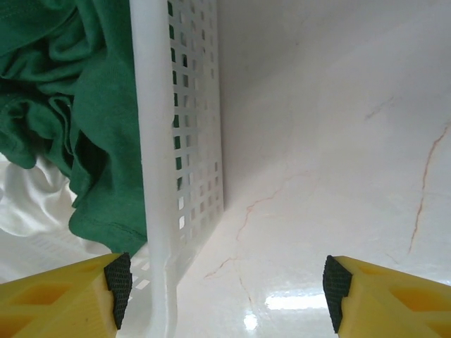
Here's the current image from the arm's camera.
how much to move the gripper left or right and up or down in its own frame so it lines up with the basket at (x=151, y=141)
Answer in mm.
left by 29 millimetres, up by 34 millimetres

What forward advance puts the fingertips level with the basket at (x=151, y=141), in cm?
3.0 centimetres

